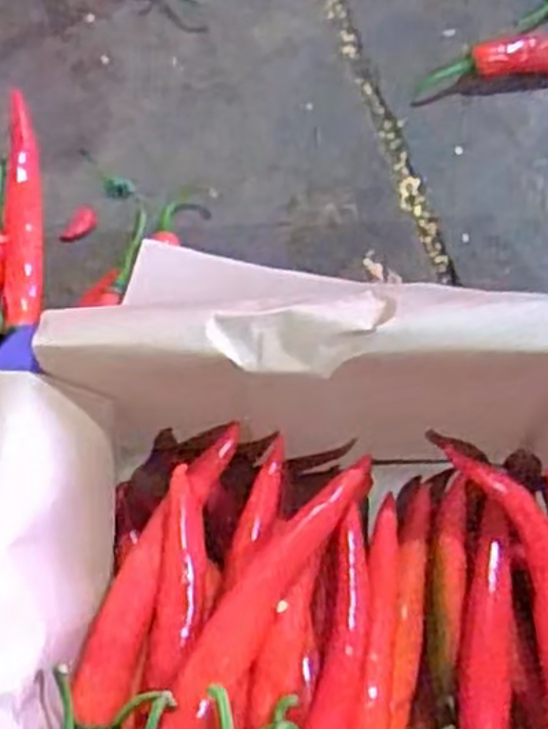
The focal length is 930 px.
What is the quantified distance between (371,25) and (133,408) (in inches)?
11.56

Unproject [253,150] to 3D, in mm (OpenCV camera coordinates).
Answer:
(-11, -119, 513)

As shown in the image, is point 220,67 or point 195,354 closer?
point 195,354

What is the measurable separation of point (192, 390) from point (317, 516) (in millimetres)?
70

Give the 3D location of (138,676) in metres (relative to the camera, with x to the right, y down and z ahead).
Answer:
(-0.051, 0.118, 0.357)

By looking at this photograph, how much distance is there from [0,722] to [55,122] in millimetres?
339

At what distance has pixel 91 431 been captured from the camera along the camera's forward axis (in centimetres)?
35.8

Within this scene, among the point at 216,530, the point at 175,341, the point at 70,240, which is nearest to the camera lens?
the point at 175,341

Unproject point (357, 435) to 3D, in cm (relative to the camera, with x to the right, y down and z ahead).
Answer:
(3.5, 3.0, 38.7)

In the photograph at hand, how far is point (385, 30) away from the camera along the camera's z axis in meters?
0.537

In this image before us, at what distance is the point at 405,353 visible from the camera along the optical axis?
1.074 feet

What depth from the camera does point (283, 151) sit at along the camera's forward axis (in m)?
0.510

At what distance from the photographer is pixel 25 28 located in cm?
55.0

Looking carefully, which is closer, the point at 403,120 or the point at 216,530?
the point at 216,530

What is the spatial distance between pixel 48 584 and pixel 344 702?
0.392 feet

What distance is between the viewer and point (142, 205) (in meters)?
0.503

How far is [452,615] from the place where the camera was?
0.383 m

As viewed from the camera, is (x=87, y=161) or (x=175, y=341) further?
(x=87, y=161)

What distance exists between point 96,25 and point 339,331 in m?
0.319

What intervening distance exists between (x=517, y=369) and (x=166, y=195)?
0.797ft

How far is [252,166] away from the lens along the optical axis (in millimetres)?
509

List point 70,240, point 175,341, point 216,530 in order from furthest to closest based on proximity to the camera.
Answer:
point 70,240
point 216,530
point 175,341

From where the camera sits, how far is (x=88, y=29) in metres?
0.550
